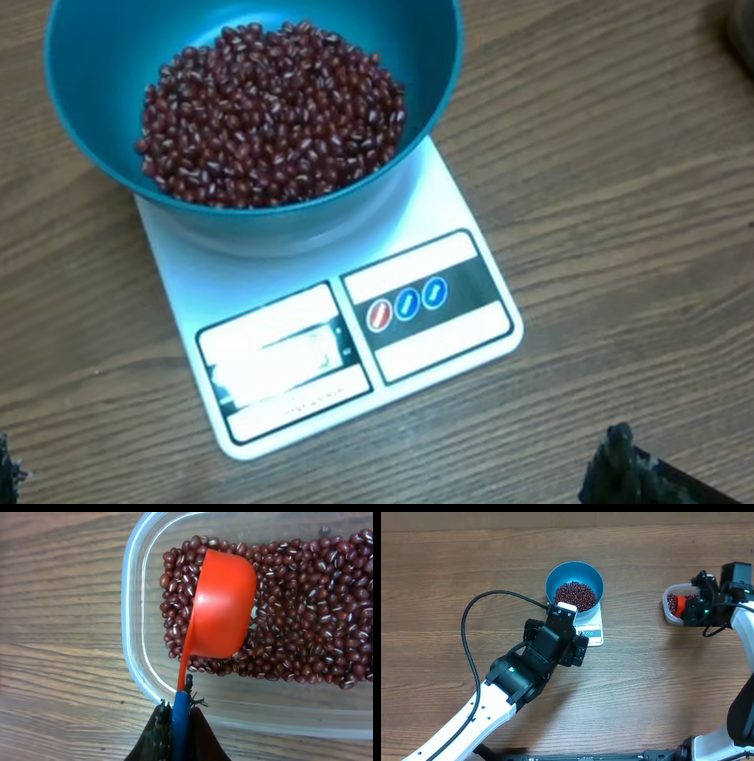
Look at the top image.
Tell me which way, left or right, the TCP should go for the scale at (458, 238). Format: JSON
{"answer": "right"}
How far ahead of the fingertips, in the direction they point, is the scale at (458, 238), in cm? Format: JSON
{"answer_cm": 19.7}
